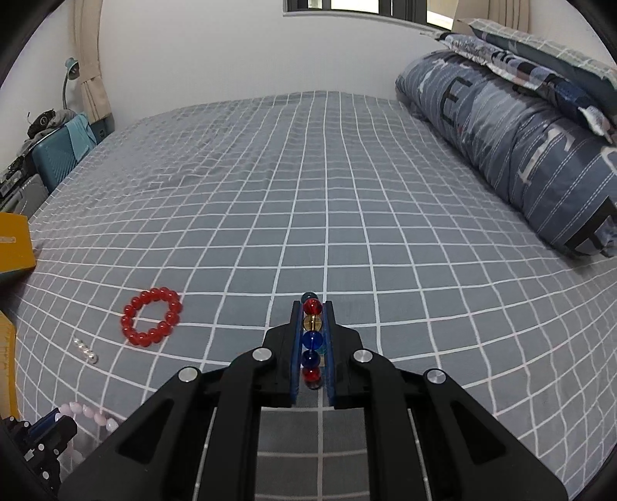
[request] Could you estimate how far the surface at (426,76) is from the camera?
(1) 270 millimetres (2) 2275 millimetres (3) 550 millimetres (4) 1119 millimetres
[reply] (3)
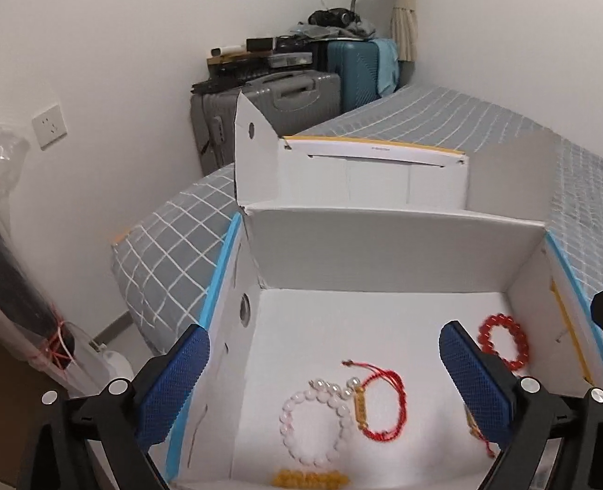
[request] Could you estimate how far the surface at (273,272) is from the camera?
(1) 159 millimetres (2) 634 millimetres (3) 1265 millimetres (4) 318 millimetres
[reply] (4)
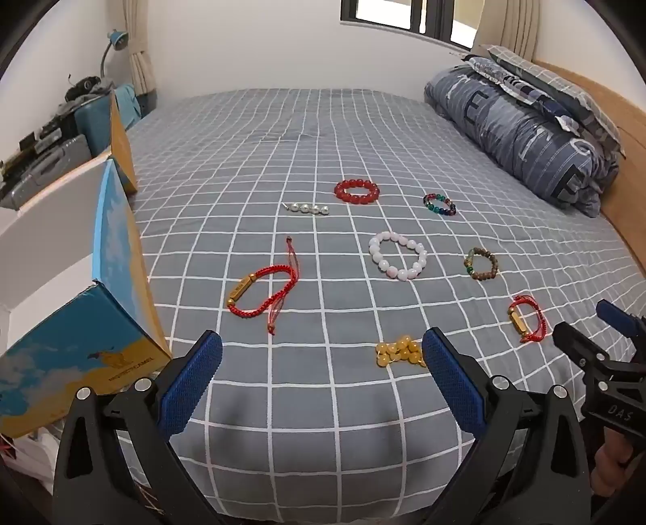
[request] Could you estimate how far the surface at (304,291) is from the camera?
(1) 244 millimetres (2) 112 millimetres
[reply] (1)
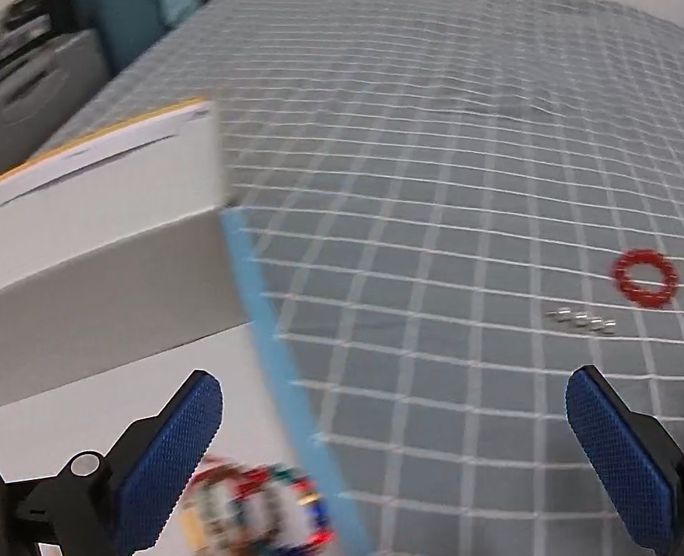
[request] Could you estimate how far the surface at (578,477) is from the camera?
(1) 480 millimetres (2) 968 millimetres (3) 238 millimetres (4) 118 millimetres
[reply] (3)
